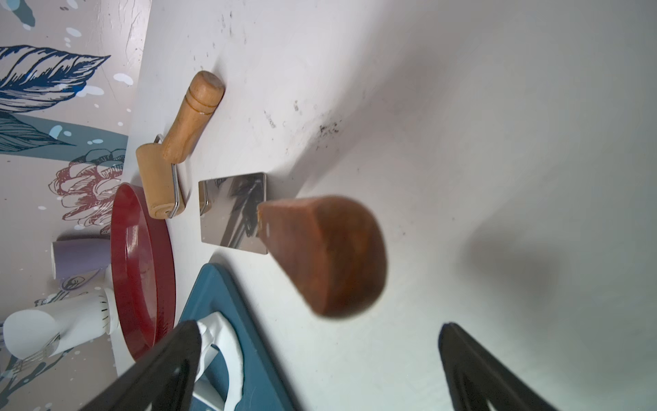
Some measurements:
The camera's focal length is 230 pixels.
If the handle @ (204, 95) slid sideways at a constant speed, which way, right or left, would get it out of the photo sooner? left
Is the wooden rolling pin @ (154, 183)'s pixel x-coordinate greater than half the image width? no
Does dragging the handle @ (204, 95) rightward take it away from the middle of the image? no
